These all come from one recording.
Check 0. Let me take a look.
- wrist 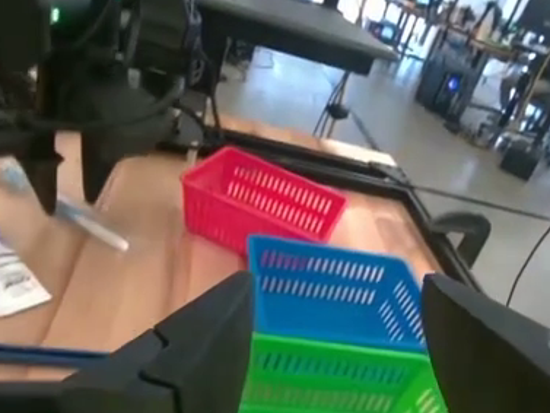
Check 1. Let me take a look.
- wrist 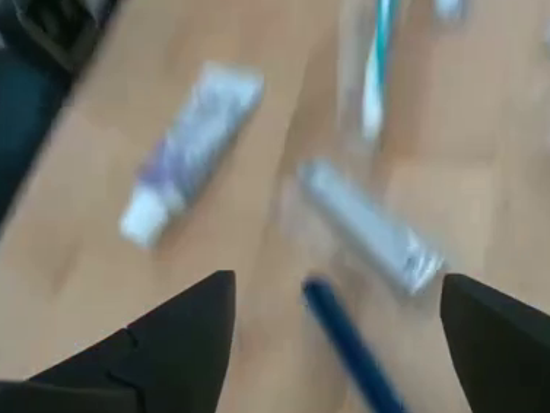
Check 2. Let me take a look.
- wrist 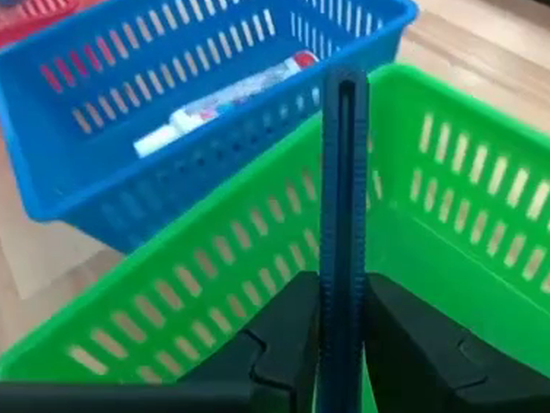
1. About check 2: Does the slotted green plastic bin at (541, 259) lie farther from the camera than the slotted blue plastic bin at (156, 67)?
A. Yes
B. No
B
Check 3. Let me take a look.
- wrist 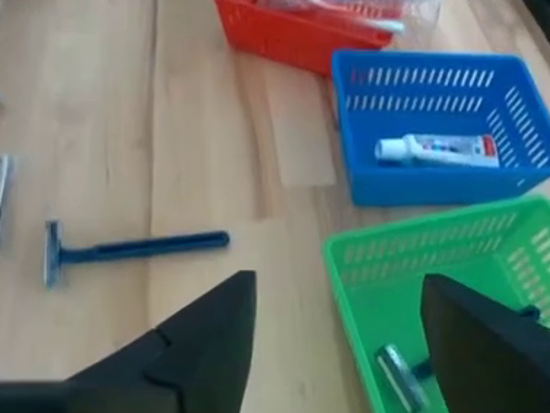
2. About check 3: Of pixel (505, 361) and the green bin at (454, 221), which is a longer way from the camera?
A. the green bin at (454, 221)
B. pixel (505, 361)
A
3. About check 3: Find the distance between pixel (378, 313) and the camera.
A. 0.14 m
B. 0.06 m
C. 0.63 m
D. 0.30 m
D
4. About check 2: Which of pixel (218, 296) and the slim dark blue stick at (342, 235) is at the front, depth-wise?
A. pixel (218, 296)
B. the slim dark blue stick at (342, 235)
B
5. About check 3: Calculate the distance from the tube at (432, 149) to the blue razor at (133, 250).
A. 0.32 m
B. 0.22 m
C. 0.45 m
B
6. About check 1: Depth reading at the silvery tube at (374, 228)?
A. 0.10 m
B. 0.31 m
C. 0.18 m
C
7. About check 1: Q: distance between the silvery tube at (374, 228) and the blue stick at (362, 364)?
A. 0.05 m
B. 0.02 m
A
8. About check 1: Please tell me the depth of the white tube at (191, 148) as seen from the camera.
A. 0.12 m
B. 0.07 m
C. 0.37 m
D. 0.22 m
D
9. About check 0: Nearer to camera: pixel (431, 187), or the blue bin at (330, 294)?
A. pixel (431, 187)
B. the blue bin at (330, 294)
B
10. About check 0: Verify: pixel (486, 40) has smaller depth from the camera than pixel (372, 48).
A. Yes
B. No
B
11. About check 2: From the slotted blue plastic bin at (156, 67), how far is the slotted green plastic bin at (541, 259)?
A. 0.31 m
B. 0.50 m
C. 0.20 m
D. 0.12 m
C
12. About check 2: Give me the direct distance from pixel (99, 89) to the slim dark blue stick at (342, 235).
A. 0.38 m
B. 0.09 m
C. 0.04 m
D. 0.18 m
D
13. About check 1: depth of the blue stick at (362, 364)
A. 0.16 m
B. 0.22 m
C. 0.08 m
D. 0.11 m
A
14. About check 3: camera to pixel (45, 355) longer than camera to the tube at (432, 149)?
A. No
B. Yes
A
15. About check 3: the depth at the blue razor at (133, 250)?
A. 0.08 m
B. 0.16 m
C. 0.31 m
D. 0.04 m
C
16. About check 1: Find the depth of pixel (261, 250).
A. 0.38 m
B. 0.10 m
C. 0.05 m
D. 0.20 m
D
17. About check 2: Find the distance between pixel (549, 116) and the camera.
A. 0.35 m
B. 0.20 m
B
